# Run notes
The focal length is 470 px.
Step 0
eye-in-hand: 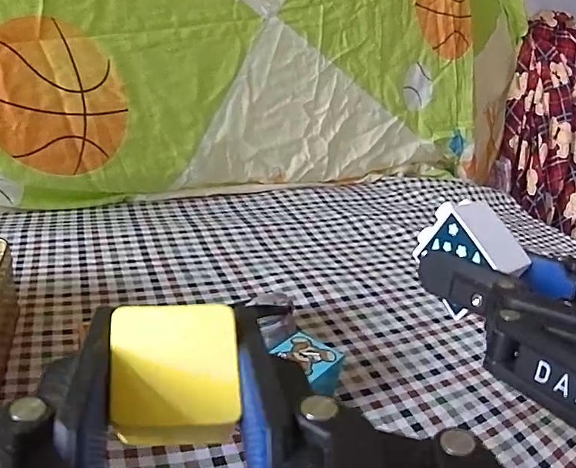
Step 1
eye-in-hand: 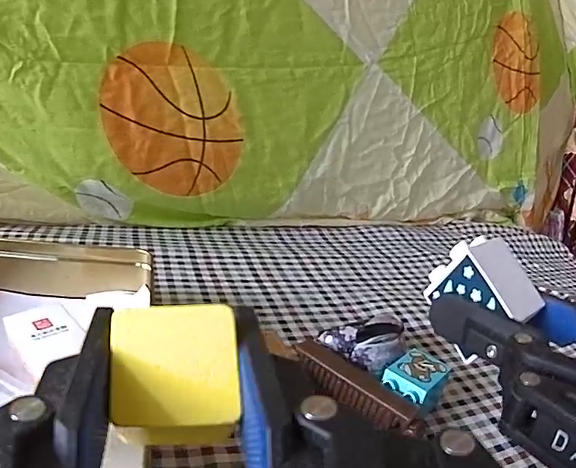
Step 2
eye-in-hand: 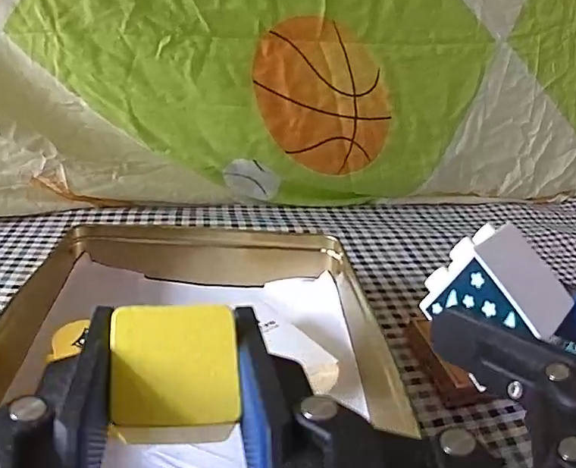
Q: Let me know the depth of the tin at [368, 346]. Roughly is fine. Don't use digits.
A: twenty-four centimetres
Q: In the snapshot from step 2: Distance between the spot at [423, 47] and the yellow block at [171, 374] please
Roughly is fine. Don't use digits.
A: forty-six centimetres
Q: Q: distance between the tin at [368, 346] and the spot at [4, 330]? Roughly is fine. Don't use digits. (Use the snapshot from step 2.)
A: nineteen centimetres
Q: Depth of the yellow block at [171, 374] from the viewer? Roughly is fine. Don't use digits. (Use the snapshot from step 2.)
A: ten centimetres
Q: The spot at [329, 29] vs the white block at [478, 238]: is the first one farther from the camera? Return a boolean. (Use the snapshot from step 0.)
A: true
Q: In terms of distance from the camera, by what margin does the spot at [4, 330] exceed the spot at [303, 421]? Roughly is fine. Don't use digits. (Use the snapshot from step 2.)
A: thirteen centimetres
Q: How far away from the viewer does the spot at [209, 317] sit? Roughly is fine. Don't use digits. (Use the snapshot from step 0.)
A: ten centimetres
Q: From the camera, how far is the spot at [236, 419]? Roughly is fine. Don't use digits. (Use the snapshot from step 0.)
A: nine centimetres
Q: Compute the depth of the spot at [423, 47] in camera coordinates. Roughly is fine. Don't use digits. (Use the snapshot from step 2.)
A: forty-six centimetres
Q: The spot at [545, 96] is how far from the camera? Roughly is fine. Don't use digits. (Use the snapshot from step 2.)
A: fifty-four centimetres
